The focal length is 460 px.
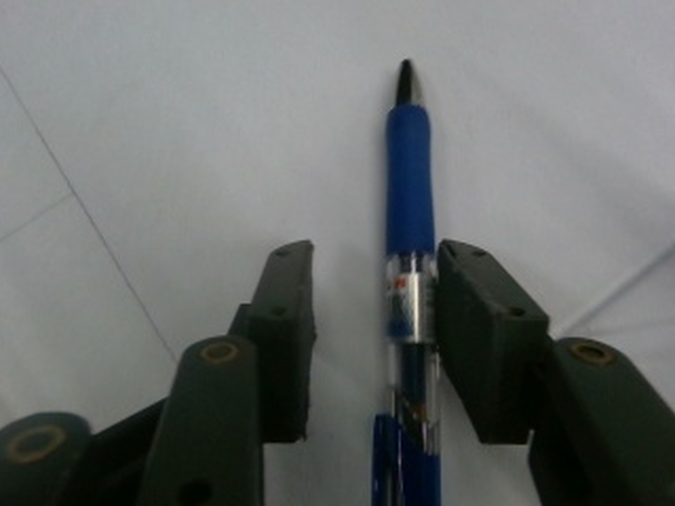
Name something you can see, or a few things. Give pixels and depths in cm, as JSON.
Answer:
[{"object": "blue pen", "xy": [410, 211], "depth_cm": 9.5}]

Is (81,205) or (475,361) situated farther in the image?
(81,205)

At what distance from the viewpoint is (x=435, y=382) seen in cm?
9.0

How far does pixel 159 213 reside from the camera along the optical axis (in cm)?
12.0

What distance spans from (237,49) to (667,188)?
0.122m

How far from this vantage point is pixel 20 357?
0.365 feet

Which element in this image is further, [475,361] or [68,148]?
[68,148]

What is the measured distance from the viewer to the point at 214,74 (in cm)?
13.0

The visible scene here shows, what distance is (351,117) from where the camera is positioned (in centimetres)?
12.5

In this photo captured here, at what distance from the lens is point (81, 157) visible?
0.125 m

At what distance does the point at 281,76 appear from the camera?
12.9 centimetres

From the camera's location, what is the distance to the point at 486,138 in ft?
0.402

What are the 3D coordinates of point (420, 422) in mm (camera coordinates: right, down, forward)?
(17, 35, 95)

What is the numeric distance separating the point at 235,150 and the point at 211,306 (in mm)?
42

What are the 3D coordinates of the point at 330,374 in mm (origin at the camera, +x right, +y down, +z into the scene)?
(-2, 29, 108)

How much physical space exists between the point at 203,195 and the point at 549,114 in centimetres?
9.5
